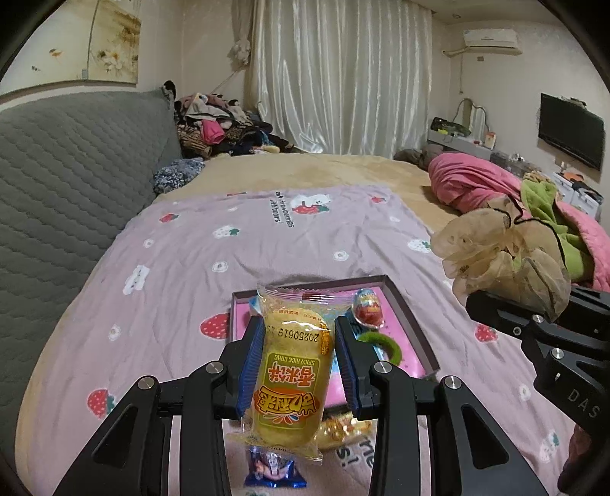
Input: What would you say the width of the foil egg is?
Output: 48 millimeters
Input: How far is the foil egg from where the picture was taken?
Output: 371 millimeters
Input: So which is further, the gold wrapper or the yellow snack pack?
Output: the gold wrapper
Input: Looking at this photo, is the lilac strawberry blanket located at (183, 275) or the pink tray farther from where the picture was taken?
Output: the lilac strawberry blanket
